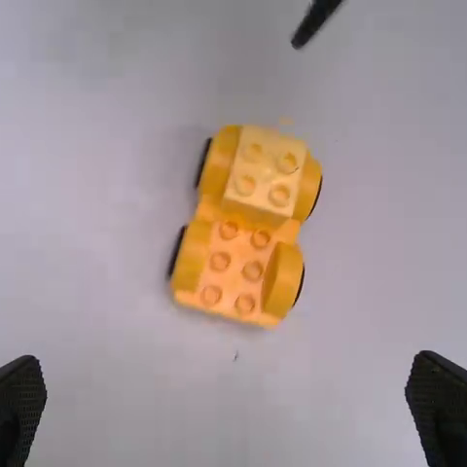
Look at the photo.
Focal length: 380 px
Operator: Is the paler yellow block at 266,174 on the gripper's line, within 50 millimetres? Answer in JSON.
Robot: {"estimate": true}
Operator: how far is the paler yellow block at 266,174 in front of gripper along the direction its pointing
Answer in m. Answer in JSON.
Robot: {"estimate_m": 0.089}
